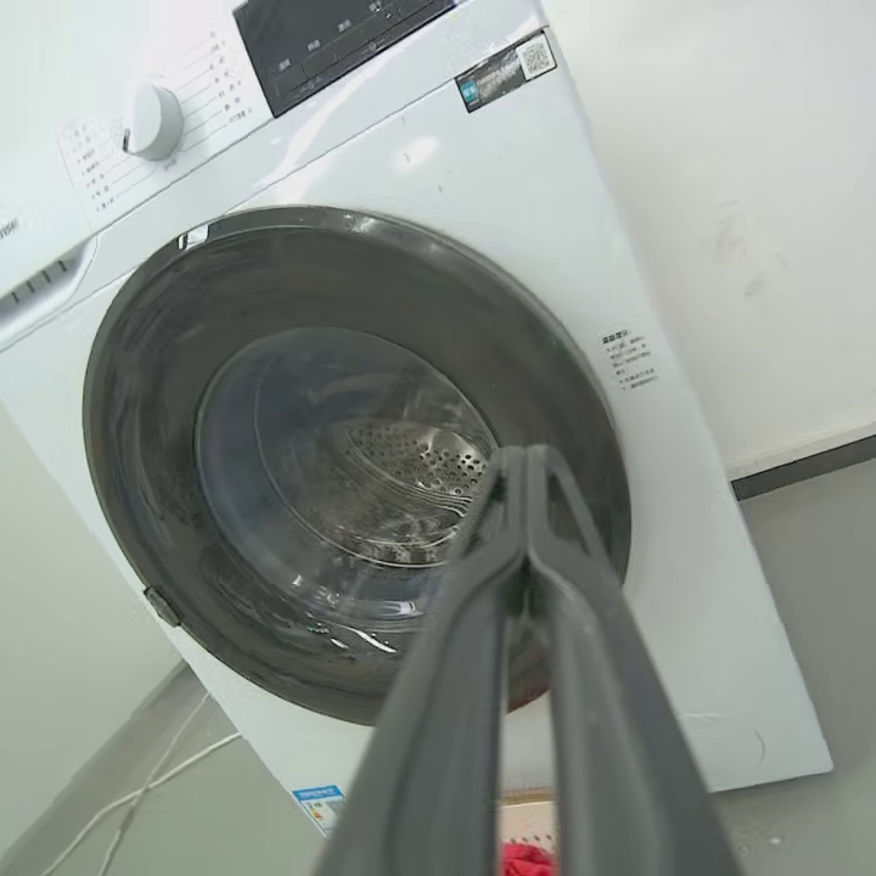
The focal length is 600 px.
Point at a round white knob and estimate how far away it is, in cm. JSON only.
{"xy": [150, 138], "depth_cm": 43.7}
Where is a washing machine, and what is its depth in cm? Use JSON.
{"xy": [296, 287], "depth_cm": 44.3}
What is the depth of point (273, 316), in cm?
46.4
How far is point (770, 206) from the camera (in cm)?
92.9
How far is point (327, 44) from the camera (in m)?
0.410
